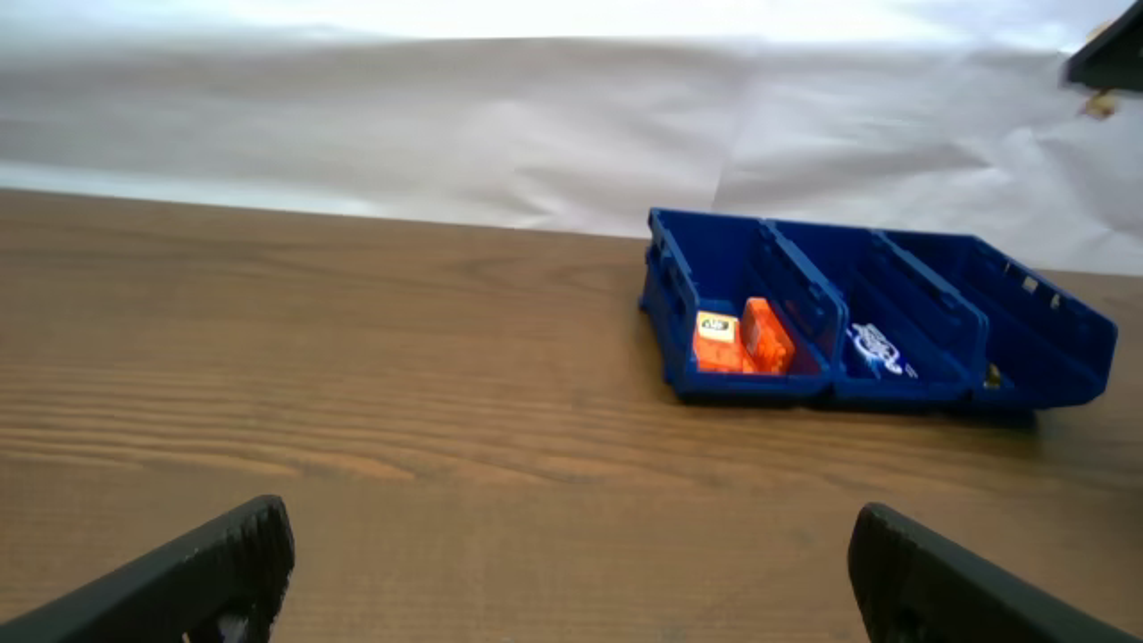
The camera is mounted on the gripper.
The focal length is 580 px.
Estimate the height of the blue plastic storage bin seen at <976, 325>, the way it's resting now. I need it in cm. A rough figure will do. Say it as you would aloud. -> Eight centimetres.
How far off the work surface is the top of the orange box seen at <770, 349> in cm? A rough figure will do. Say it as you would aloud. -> Five centimetres.
